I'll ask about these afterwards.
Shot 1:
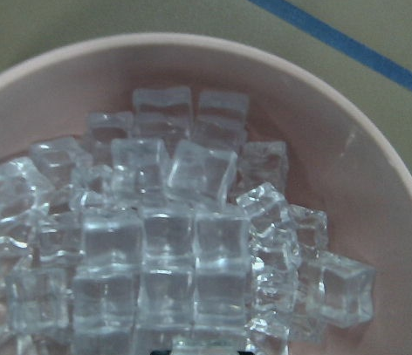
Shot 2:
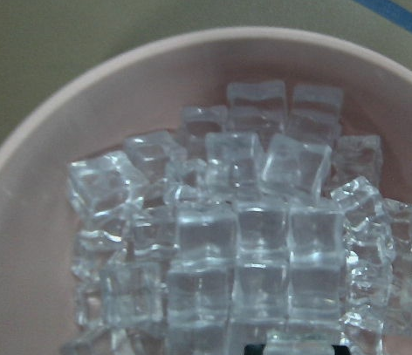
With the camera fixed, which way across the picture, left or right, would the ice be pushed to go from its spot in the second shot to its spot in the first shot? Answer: left
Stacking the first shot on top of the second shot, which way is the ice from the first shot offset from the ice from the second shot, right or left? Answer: left
